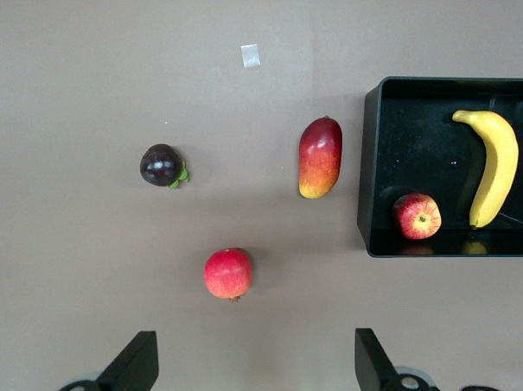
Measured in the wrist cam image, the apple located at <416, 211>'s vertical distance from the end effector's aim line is 32 mm up.
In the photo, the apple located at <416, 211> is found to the right of the gripper.
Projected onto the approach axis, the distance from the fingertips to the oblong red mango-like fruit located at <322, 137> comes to 319 mm.
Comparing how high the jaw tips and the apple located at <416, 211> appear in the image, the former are lower.
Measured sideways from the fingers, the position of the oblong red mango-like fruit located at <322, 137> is 70 mm to the right.
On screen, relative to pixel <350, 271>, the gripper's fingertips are lower.
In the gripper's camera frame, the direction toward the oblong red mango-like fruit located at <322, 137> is up.
